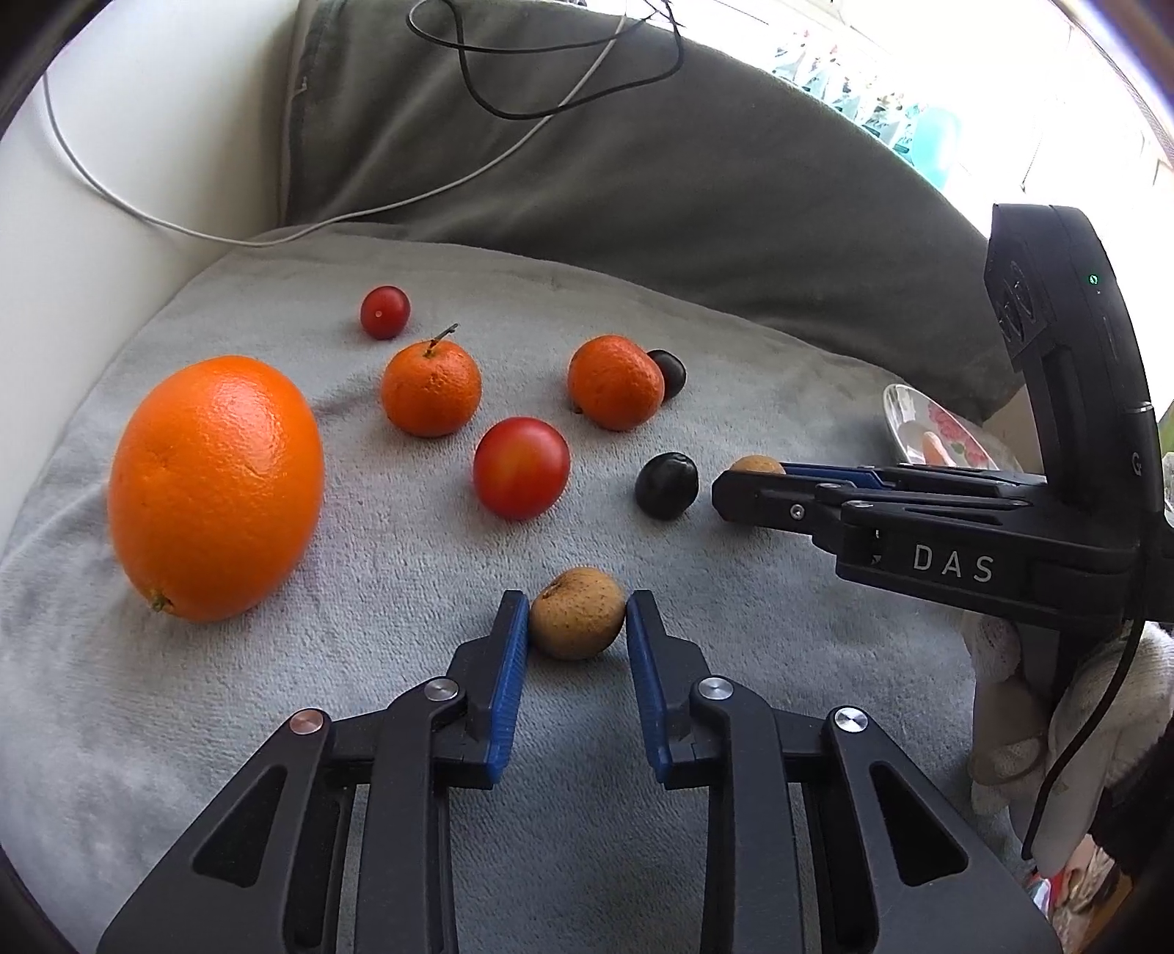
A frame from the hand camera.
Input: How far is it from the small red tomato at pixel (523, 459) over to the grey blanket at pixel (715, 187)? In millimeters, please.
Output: The distance is about 269 millimeters.
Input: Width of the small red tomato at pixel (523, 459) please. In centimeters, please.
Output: Roughly 3 centimeters.
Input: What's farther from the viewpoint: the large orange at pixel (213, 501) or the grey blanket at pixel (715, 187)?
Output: The grey blanket lies farther out.
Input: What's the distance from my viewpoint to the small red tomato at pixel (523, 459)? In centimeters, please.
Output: Around 14 centimeters.
